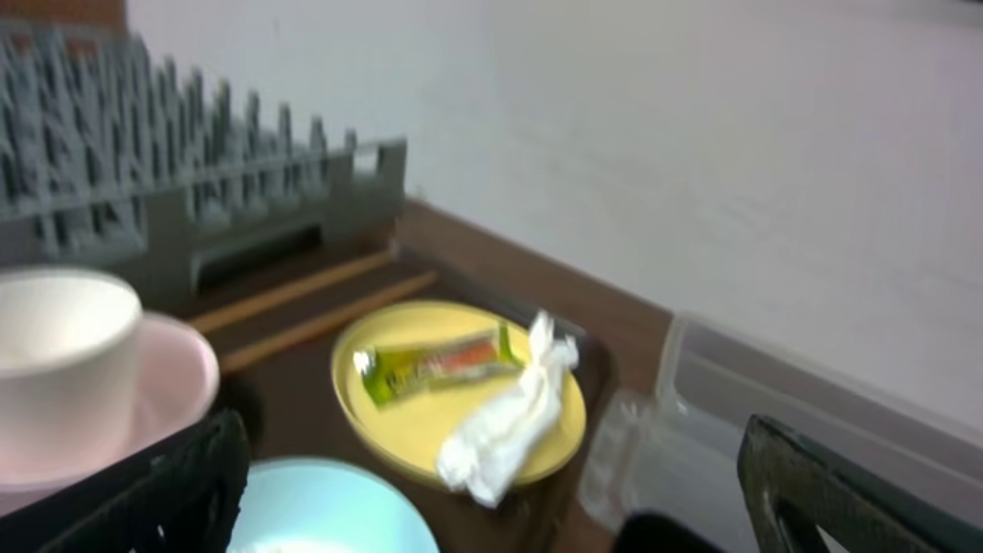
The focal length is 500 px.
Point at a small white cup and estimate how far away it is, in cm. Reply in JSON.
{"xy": [69, 307], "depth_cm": 25.0}
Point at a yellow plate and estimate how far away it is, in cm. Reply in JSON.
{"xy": [404, 429], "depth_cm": 33.3}
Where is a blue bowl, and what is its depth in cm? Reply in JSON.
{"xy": [318, 507], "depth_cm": 24.4}
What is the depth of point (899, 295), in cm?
50.0
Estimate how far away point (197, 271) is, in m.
0.392
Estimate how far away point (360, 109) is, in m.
0.712
